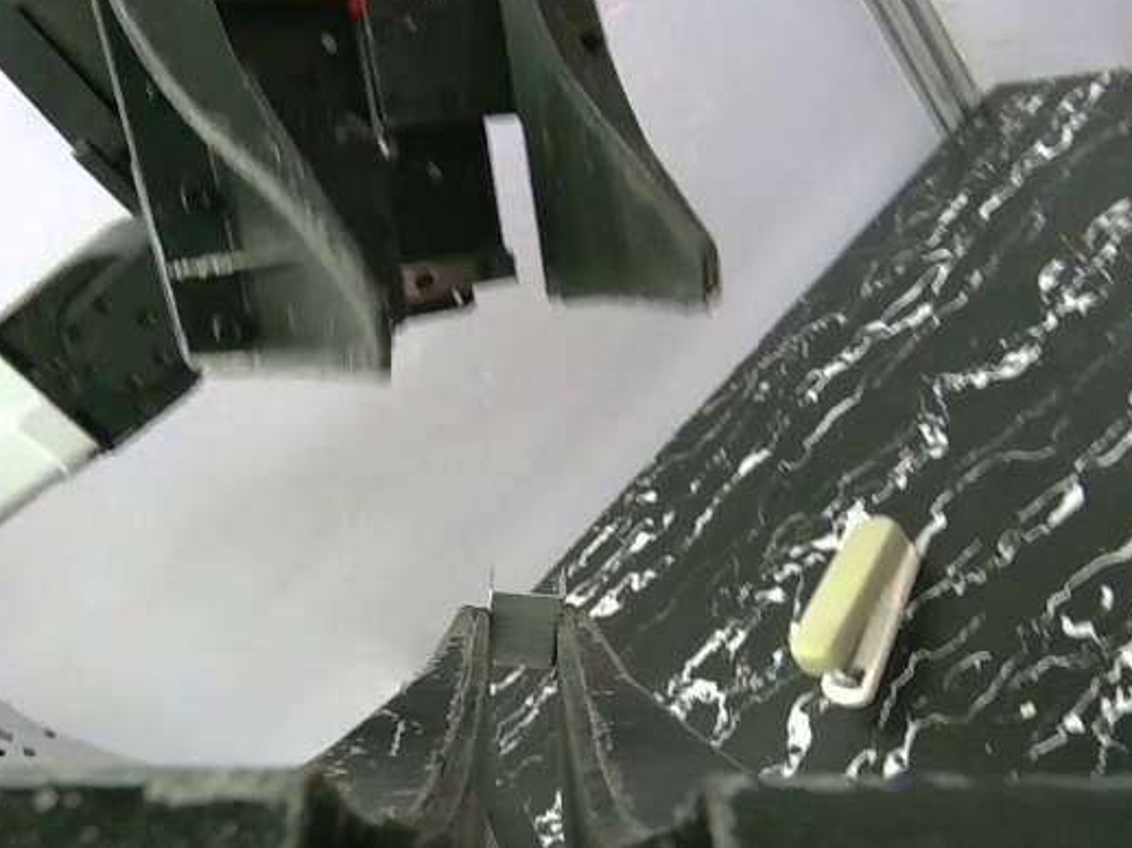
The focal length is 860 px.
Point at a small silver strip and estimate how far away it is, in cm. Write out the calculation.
Location: (527, 626)
Edge pixels: (522, 665), (527, 595)
Apparent size = √((527 − 522)² + (665 − 595)²) = 70 px
Physical size ≈ 1.2 cm
Distance from the camera = focal length × physical size / apparent size = 860 × 1.2 / 70 = 14.7 cm
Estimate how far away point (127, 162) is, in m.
0.268
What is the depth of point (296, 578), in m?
0.757
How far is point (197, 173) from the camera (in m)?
0.194
